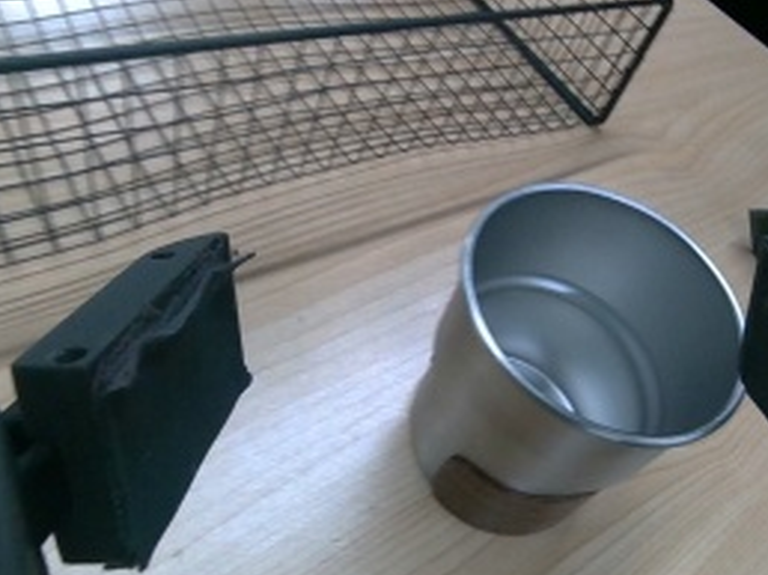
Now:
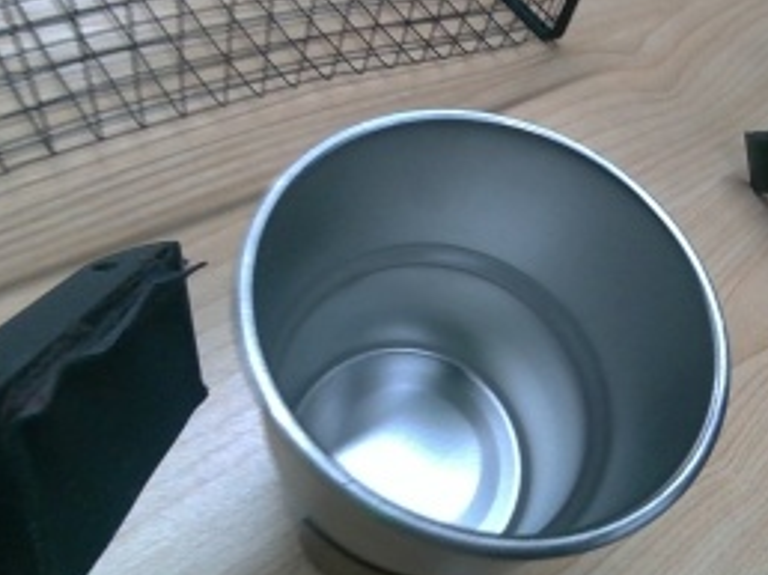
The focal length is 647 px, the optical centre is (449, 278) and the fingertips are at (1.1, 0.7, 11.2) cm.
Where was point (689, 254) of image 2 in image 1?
[722, 283]
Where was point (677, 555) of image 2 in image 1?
[697, 520]
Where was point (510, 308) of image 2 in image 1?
[586, 322]
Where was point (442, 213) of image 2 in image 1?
[548, 250]
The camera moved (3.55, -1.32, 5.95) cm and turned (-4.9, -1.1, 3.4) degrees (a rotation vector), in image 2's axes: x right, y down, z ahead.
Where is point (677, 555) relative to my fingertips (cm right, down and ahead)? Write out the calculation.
Match in image 1: (697, 520)
Lens distortion: small
Corrected for the turn = (697, 520) rotated by (4.9, 1.1, -3.4) degrees = (717, 445)
Parallax in y = 445 - 555 = -110 px
Pixels from centre = 445 - 278 = 167 px
Depth = (focal length * move down - pixels from centre * move ahead) / parallax = (647 * (-1.32) - 167 * 5.95) / (-110) = (-854.04 - 993.65) / (-110) = -1847.69 / (-110) = 16.8 cm
Right of the camera = (x - centre x) * depth / focal length = (677 - 449) * 16.8 / 647 = 5.9 cm
Down from the camera = (y - centre y) * depth / focal length = (555 - 278) * 16.8 / 647 = 7.2 cm
From the fingertips = (right, down, depth) - fingertips = (5.9, 7.2, 16.8) - (1.1, 0.7, 11.2) = (4.8, 6.5, 5.6) cm
Would closing now pinch that exact spot? no
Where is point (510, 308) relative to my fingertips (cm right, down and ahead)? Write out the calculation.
Match in image 1: (586, 322)
Lens distortion: small
Corrected for the turn = (586, 322) rotated by (4.9, 1.1, -3.4) degrees = (600, 258)
Parallax in x = 600 - 510 = 90 px
Pixels from centre = 600 - 449 = 151 px
Depth = (focal length * move right - pixels from centre * move ahead) / parallax = (647 * 3.55 - 151 * 5.95) / 90 = (2296.85 - 898.45) / 90 = 1398.4 / 90 = 15.5 cm
Right of the camera = (x - centre x) * depth / focal length = (510 - 449) * 15.5 / 647 = 1.5 cm
Down from the camera = (y - centre y) * depth / focal length = (308 - 278) * 15.5 / 647 = 0.7 cm
From the fingertips = (right, down, depth) - fingertips = (1.5, 0.7, 15.5) - (1.1, 0.7, 11.2) = (0.4, 0.0, 4.3) cm
Would closing now pinch that exact spot? no
